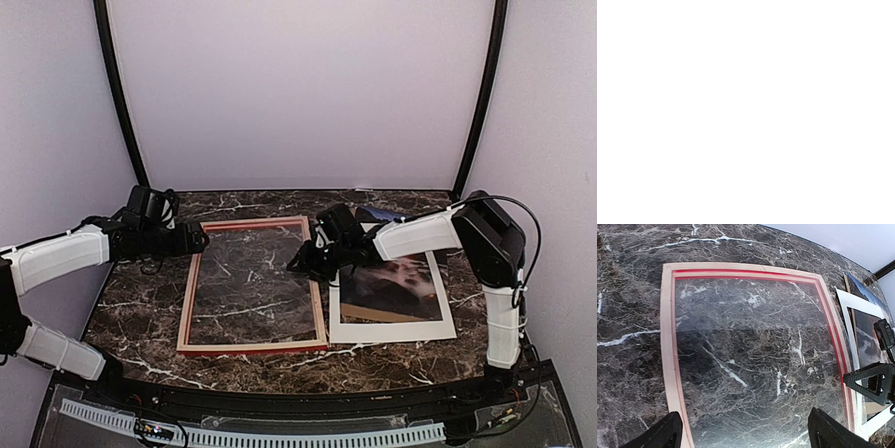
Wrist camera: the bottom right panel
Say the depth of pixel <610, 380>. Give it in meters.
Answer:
0.164 meters
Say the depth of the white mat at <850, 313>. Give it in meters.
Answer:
0.354 meters
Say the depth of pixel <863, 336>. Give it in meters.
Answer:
0.347 meters
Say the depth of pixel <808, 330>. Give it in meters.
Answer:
0.289 meters
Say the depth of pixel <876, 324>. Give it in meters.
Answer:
0.220 meters
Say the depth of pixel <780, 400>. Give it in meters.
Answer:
0.231 meters
